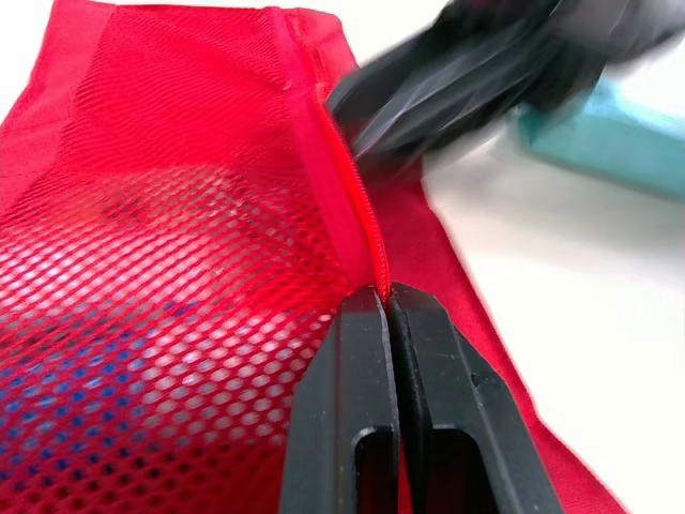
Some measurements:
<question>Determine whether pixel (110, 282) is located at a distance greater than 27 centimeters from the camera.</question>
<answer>no</answer>
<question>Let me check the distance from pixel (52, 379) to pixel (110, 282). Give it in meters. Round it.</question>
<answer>I get 0.03 meters.</answer>
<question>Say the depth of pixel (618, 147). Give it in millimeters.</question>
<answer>It's about 183 millimeters away.</answer>
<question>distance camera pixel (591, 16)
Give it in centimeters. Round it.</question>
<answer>It's roughly 11 centimeters from the lens.</answer>
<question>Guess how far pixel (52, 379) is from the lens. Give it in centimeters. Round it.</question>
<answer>Around 9 centimeters.</answer>
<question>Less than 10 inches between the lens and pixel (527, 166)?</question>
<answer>yes</answer>
